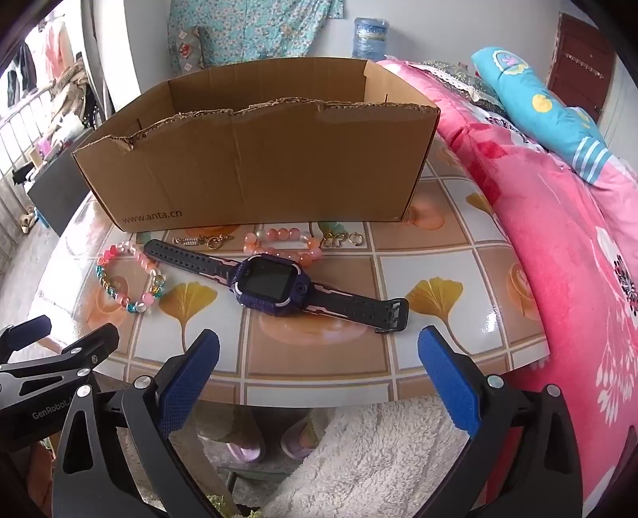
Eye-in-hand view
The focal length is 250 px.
The camera depth at the spot at pixel (279, 399) is 13 cm.
The camera depth at the spot at pixel (429, 91) is 40 cm.
Between the spot at pixel (270, 363) and the spot at pixel (138, 248), the one lying at greater depth is the spot at pixel (138, 248).
The extra depth of the spot at pixel (162, 224) over the spot at pixel (170, 173) is 5 cm.
From the spot at pixel (279, 399) to the spot at pixel (138, 248) it is 20 cm.
In camera coordinates, the spot at pixel (233, 293) has a depth of 18 cm.
distance from the spot at pixel (170, 173) to the spot at pixel (429, 91) is roughly 53 cm
